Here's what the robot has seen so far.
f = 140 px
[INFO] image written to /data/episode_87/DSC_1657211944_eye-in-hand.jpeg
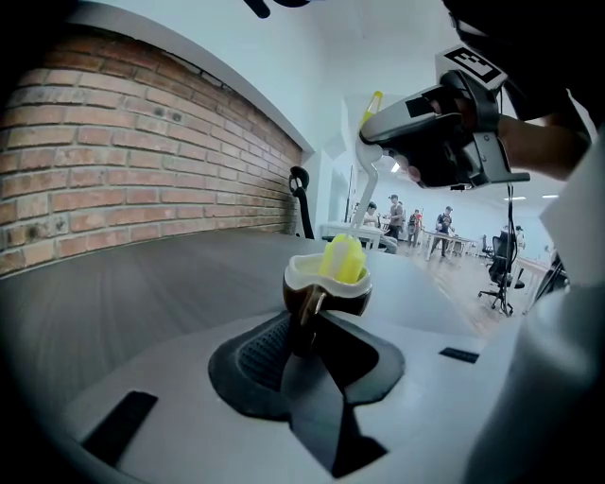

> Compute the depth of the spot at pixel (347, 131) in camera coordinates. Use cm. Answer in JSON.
{"estimate_cm": 128.6}
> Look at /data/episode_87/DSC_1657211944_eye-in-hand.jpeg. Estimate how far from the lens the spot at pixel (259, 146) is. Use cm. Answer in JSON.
{"estimate_cm": 74.1}
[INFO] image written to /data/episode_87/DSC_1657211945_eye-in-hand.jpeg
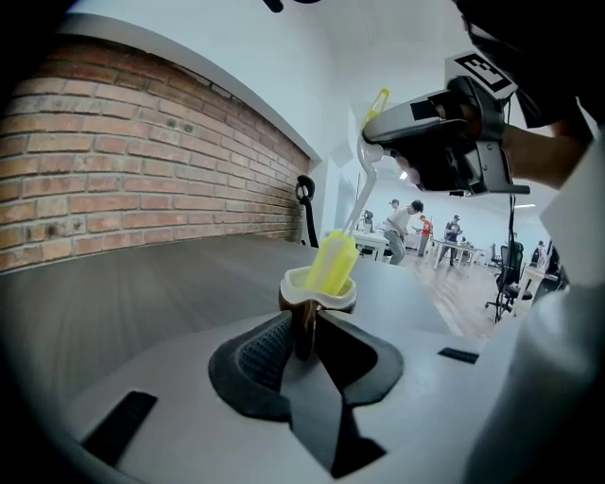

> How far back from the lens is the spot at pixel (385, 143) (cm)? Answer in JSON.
{"estimate_cm": 12.7}
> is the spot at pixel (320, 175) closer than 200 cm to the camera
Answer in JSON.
{"estimate": true}
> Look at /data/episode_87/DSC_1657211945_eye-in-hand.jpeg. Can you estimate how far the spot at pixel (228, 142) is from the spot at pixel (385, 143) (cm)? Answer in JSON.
{"estimate_cm": 71.0}
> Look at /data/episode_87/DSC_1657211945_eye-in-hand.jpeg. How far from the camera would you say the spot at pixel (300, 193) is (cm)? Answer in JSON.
{"estimate_cm": 104.0}
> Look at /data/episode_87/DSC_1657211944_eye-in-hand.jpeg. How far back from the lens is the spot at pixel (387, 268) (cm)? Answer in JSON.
{"estimate_cm": 34.1}
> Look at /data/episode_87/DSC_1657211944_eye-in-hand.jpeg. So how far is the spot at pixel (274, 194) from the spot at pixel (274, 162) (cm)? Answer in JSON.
{"estimate_cm": 22.6}
